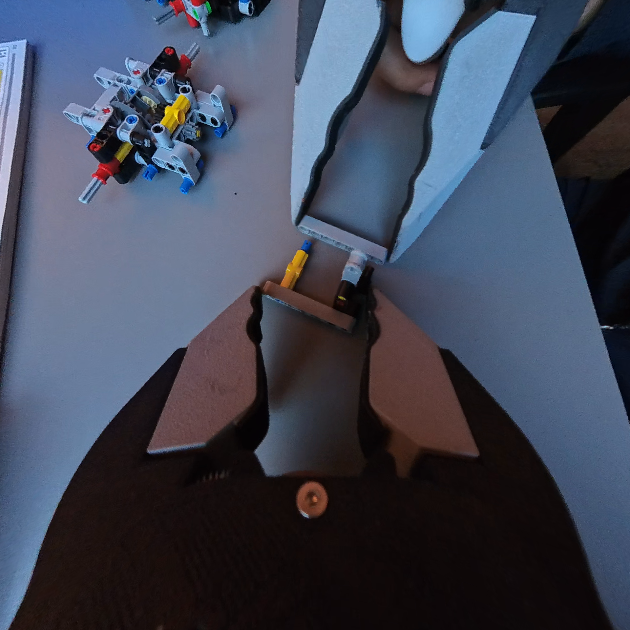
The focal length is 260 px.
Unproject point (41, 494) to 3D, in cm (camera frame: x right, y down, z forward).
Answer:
(-13.4, 8.8, 13.0)

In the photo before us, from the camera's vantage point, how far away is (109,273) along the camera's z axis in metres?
0.156

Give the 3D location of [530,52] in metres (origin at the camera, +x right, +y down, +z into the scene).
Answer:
(0.080, -0.097, 0.098)

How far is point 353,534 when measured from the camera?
45 millimetres

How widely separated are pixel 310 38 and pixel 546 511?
17.3cm

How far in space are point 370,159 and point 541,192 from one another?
0.111 metres

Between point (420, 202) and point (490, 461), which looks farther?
point (420, 202)

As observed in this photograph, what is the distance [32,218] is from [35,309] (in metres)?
0.060

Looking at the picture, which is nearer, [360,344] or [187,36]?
[360,344]

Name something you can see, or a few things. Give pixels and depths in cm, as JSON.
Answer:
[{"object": "grey beam", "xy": [306, 308], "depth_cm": 14.5}, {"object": "multicoloured brick assembly", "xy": [146, 122], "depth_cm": 15.5}, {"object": "yellow pin", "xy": [294, 269], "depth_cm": 14.9}, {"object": "tabletop", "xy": [170, 272], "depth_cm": 15.6}]

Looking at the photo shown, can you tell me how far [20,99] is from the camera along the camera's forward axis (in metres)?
0.177

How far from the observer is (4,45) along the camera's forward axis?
0.616ft

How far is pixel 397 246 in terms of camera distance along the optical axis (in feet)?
0.479

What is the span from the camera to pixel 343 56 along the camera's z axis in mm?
112

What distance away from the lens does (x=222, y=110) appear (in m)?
0.165

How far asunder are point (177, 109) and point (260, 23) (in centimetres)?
11.9

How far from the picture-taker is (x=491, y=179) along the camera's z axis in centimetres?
17.1

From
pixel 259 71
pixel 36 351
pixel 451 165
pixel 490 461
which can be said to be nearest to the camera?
pixel 490 461
